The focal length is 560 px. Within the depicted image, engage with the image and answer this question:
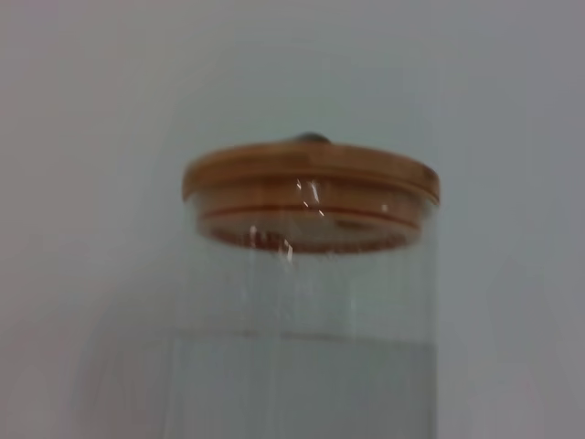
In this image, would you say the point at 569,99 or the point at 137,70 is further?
the point at 569,99

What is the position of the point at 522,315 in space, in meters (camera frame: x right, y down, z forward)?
(0.227, 0.091, 0.540)

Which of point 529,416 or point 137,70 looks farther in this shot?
point 529,416

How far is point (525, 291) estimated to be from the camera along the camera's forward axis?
1.779ft

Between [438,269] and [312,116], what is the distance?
17.8cm

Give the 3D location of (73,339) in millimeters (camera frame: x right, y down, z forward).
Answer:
(-148, 82, 391)

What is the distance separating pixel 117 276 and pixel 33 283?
0.056 metres

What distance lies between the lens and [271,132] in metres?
0.471

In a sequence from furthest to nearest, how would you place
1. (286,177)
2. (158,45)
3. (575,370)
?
(575,370)
(158,45)
(286,177)

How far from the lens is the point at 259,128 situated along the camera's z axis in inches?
18.45

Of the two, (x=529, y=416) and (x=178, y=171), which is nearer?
(x=178, y=171)

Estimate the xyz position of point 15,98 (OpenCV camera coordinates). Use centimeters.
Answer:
(-19.8, -9.1, 41.3)

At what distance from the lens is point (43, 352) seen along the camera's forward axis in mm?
381

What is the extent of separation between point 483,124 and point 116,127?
0.335 meters

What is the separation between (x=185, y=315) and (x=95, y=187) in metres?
0.118

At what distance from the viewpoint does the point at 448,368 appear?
0.496 m

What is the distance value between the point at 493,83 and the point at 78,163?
384 mm

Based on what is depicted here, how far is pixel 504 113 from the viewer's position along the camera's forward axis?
54.1cm

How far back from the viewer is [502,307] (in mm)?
532

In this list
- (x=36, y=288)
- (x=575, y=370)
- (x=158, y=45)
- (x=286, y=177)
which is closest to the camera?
(x=286, y=177)

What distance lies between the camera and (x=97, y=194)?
16.48 inches

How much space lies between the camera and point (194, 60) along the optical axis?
466 millimetres

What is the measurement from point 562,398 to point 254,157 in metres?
0.437
